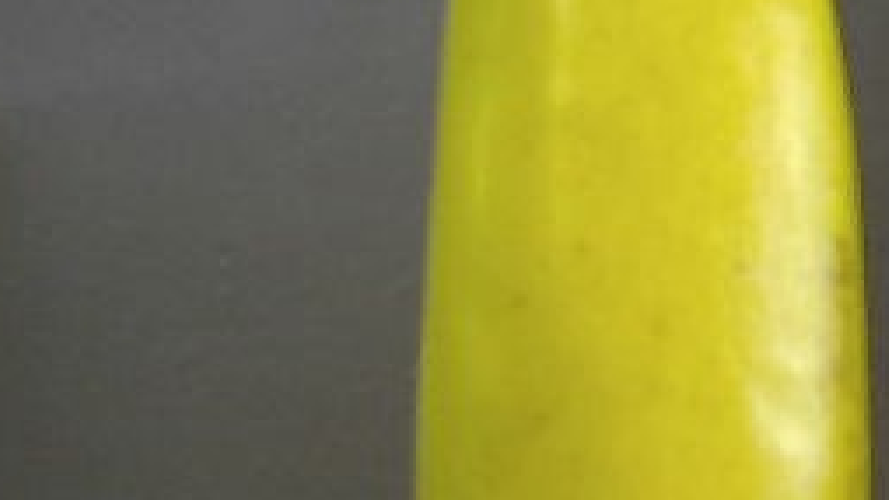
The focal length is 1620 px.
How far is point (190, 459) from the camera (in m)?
0.47
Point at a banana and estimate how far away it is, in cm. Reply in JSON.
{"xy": [649, 358], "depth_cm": 12.3}
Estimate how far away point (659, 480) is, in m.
0.12
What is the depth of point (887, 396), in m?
0.36
